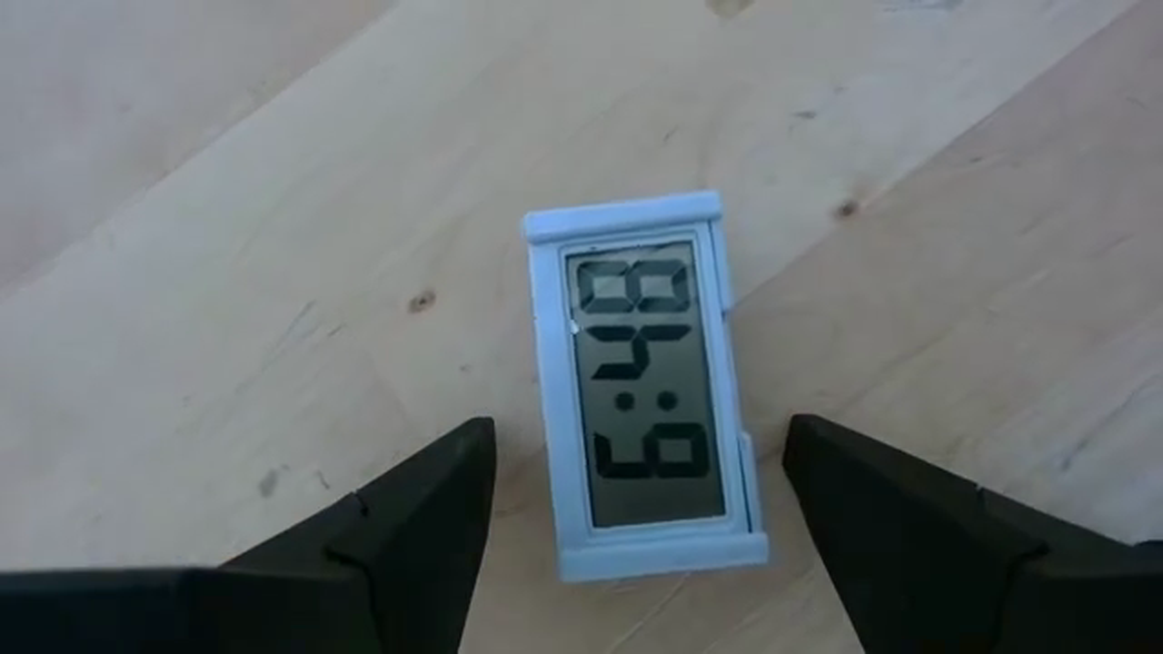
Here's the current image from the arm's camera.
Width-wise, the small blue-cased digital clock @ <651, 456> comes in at 3.2 cm.
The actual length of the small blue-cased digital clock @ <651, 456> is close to 5.9 cm.
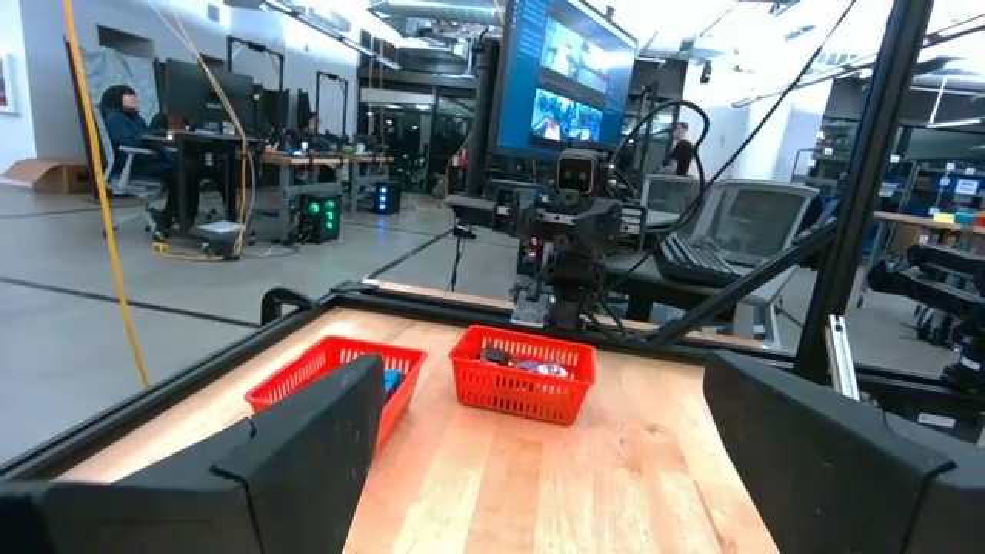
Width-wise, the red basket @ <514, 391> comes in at 14.2 cm.
